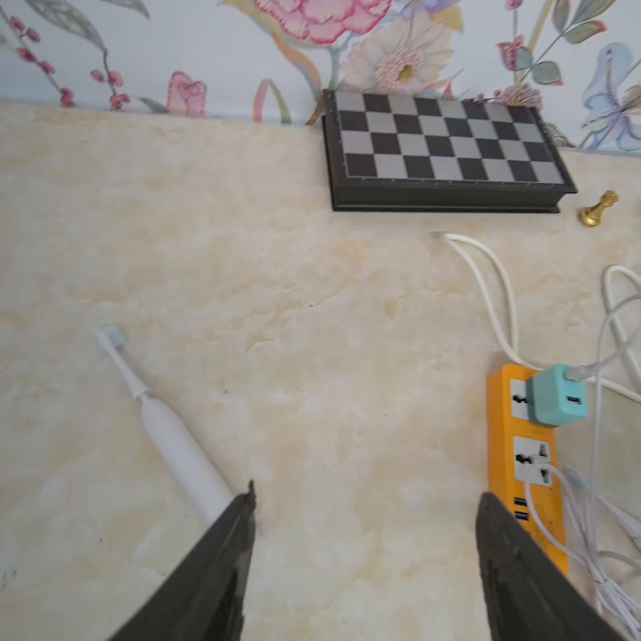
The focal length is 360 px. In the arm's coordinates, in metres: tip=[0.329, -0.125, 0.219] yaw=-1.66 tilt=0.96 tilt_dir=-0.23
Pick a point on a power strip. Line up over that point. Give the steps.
Power strip: pixel (523, 444)
Spot straight below the gripper: (317, 513)
Offset right in the image ≈ 0.172 m
Offset up in the image ≈ 0.049 m
Image right, in the arm's axes = (cos(yaw), sin(yaw)) = (cos(-1.66), sin(-1.66)) = (-0.089, -0.996)
Image up, in the arm's axes = (-sin(yaw), cos(yaw)) = (0.996, -0.089)
Move = offset right × image right + offset up × image up = 0.172 × (-0.089, -0.996) + 0.049 × (0.996, -0.089) = (0.033, -0.176) m
Goal = tip + move = (0.329, -0.125) + (0.033, -0.176) = (0.362, -0.301) m
Distance to move = √(0.033² + (-0.176)²) = 0.179 m
Lined up before the move (within 0.02 m)? 0.179 ≥ 0.02, so no
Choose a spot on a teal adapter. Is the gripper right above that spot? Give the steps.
Teal adapter: pixel (555, 397)
Spot straight below the gripper: (317, 513)
Offset right in the image ≈ 0.184 m
Offset up in the image ≈ 0.078 m
Image right, in the arm's axes = (cos(yaw), sin(yaw)) = (cos(-1.66), sin(-1.66)) = (-0.089, -0.996)
Image up, in the arm's axes = (-sin(yaw), cos(yaw)) = (0.996, -0.089)
Move = offset right × image right + offset up × image up = 0.184 × (-0.089, -0.996) + 0.078 × (0.996, -0.089) = (0.061, -0.190) m
Goal = tip + move = (0.329, -0.125) + (0.061, -0.190) = (0.390, -0.315) m
Distance to move = √(0.061² + (-0.190)²) = 0.200 m
Lined up (within 0.02 m)? 0.200 ≥ 0.02, so no
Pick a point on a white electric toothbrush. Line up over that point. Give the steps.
White electric toothbrush: pixel (192, 468)
Spot straight below the gripper: (317, 513)
Offset right in the image ≈ -0.096 m
Offset up in the image ≈ 0.029 m
Image right, in the arm's axes = (cos(yaw), sin(yaw)) = (cos(-1.66), sin(-1.66)) = (-0.089, -0.996)
Image up, in the arm's axes = (-sin(yaw), cos(yaw)) = (0.996, -0.089)
Move = offset right × image right + offset up × image up = -0.096 × (-0.089, -0.996) + 0.029 × (0.996, -0.089) = (0.037, 0.093) m
Goal = tip + move = (0.329, -0.125) + (0.037, 0.093) = (0.366, -0.032) m
Distance to move = √(0.037² + 0.093²) = 0.100 m
Lined up before the move (within 0.02 m)? 0.100 ≥ 0.02, so no
